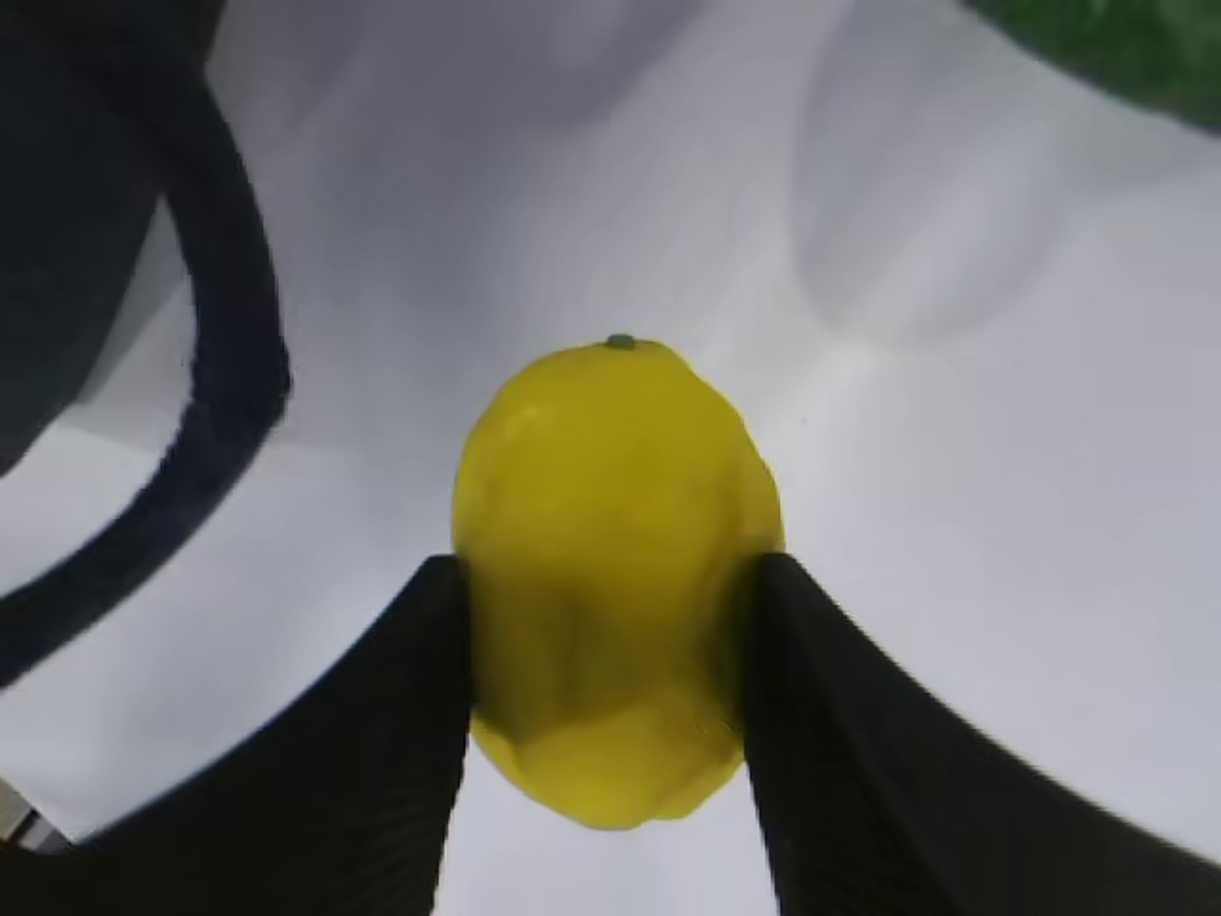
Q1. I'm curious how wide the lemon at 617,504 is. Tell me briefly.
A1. Approximately 33 mm.

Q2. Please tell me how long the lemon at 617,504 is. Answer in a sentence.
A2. It's about 64 mm long.

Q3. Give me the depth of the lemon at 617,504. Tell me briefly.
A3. 110 mm.

